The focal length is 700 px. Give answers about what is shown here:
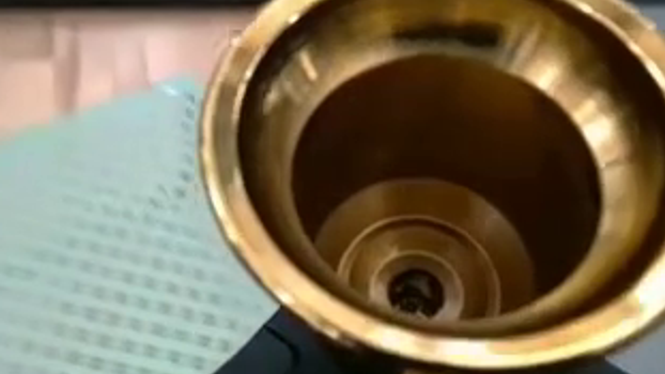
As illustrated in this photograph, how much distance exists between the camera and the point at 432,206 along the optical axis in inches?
3.97

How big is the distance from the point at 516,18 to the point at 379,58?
0.018 m

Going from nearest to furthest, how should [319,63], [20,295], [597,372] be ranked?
[597,372] → [319,63] → [20,295]

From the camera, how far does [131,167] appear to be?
51.8 cm

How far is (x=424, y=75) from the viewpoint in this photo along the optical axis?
0.091 metres

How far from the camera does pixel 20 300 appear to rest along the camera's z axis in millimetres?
450

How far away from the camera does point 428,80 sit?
0.092 m

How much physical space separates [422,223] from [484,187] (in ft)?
0.033

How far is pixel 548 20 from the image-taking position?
0.084 m

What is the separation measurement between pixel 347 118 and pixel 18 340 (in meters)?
0.408

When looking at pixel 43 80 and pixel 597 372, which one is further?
pixel 43 80

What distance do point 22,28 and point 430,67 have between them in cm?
59.8

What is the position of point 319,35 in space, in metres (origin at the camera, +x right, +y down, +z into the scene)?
(-0.002, -0.019, 0.085)

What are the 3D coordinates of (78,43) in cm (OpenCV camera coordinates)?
(-22.4, -12.7, 60.6)

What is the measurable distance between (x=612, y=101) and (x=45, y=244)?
1.501ft

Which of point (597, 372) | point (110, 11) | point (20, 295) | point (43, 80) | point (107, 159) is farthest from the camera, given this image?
point (110, 11)

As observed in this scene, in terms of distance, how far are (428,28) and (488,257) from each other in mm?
33

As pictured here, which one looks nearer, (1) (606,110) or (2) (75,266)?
(1) (606,110)

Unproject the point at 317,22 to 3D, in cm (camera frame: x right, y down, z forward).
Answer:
(-0.2, -2.0, 8.3)

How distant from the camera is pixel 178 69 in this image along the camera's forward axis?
0.614 metres

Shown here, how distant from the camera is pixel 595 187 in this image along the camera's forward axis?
3.29 inches

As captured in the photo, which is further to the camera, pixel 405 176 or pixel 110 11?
pixel 110 11

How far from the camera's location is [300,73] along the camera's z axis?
85 mm
